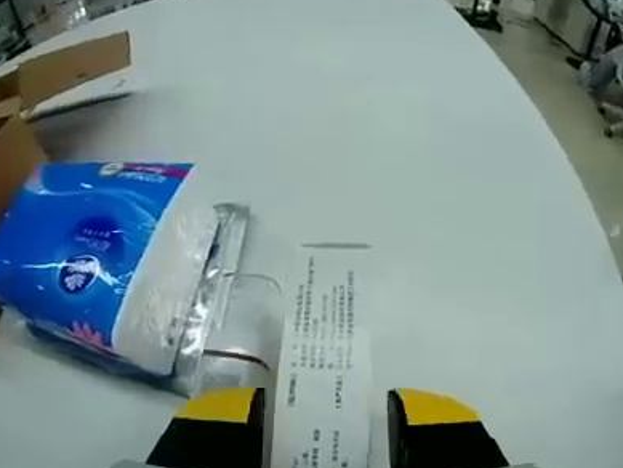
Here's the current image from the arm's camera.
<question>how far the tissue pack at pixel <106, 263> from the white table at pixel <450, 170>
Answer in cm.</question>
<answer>Roughly 22.2 cm.</answer>
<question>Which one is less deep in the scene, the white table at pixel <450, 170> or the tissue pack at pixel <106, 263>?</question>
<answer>The tissue pack.</answer>
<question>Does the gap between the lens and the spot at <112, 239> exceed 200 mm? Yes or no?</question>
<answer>No.</answer>
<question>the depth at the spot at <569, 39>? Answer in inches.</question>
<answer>Roughly 91.4 in.</answer>
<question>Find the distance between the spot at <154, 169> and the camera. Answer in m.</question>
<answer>Roughly 0.156 m.</answer>
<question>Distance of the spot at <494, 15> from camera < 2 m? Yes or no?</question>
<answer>No.</answer>
